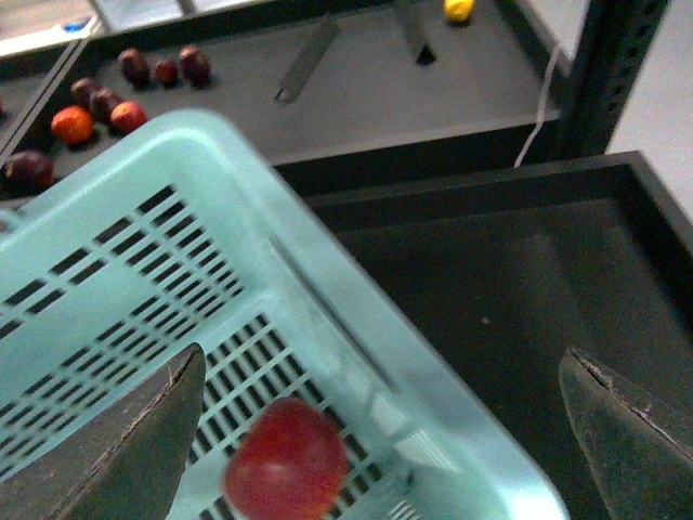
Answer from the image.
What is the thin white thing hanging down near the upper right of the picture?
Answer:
It looks like a white cord or cable.
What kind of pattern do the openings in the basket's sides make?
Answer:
They form neat rows of narrow slots.
what's the real distance the dark tray floor @ (520, 303) to pixel (618, 483)
Roughly is fine.
Answer:
approx. 55 cm
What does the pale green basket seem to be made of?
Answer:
It seems to be made of plastic.
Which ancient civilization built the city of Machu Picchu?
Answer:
The Inca
